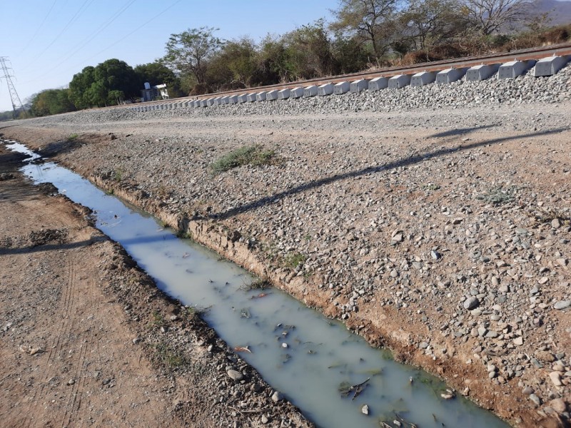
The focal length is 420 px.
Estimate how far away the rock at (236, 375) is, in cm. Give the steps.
Opposite edges: (226, 370), (243, 379)
Physical span ≈ 21.7 cm
Span in the image = √((243 − 226)² + (379 − 370)²) = 19 px
Distance = focal length × physical span / span in the image = 420 × 21.7 / 19 = 479.7 cm
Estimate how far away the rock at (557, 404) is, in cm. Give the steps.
Opposite edges: (550, 405), (566, 405)
Physical span ≈ 14.2 cm
Span in the image = 566 − 550 = 16 px
Distance = focal length × physical span / span in the image = 420 × 14.2 / 16 = 372.8 cm
